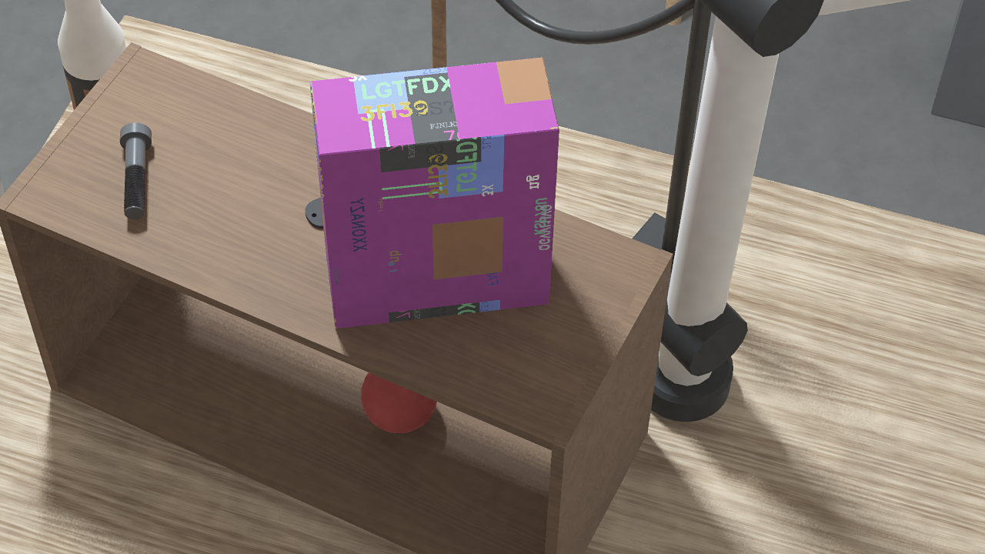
the bolt at column 135, row 167 range from camera = 1.50 metres
the box at column 437, row 190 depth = 1.32 metres
the surface at column 218, row 251 camera depth = 1.48 metres
the surface at column 736, row 287 distance to camera = 1.78 metres
the surface at column 128, row 400 range from camera = 1.69 metres
the box at column 437, row 190 to the surface at column 245, row 356 straight line = 0.46 metres
the surface at column 806, row 37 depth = 3.21 metres
